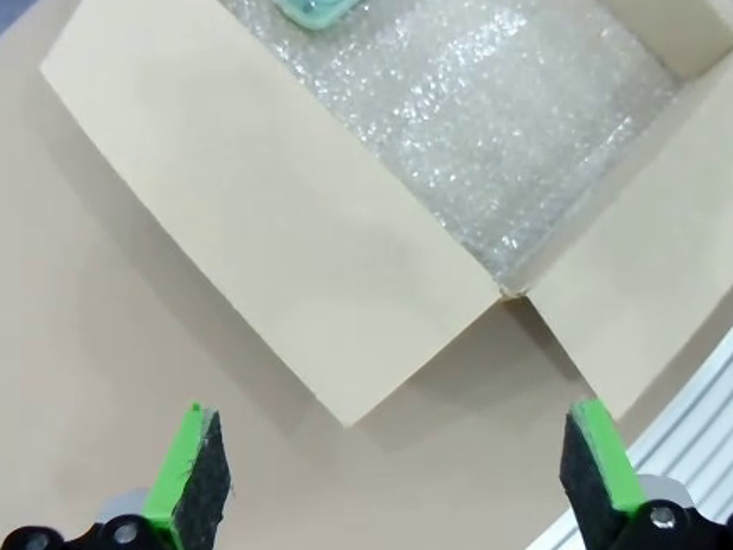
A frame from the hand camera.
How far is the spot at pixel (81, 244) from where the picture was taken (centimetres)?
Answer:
42 centimeters
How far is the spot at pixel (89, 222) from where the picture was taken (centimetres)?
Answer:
42 centimeters
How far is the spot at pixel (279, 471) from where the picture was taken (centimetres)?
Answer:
41 centimeters
